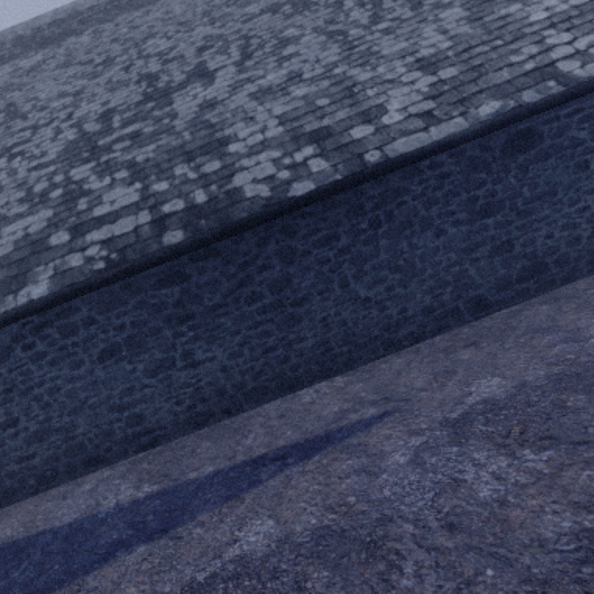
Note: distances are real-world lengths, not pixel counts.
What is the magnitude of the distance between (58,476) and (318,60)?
27.6 ft

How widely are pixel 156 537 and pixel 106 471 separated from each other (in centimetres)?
239

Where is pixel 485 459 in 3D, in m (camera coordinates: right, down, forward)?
(1.82, 1.61, 5.24)

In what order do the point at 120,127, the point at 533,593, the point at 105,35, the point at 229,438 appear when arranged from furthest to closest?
the point at 105,35, the point at 120,127, the point at 229,438, the point at 533,593

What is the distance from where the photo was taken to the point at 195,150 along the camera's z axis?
324 inches

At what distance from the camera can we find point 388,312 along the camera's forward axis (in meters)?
8.18

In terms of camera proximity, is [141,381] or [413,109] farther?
[413,109]

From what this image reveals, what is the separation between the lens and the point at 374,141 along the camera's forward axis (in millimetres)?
7836

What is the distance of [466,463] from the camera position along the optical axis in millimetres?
5252

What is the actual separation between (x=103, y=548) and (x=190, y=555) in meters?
1.34

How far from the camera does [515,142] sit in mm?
8101

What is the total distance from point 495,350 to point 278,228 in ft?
11.4

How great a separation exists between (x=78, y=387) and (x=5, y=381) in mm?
1109

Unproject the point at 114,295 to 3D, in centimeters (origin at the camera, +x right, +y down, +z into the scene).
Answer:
(-278, -3, 723)

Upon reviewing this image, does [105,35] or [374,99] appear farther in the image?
[105,35]

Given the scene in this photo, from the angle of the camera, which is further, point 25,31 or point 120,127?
point 25,31

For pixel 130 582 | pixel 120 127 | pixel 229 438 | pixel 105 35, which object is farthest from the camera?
pixel 105 35

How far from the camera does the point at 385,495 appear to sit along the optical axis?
5.15m

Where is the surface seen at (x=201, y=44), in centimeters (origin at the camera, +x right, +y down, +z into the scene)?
(-201, -521, 1015)

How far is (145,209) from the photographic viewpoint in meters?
7.61

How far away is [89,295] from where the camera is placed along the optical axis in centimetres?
717

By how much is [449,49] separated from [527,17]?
55.0 inches

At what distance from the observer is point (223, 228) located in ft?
23.6
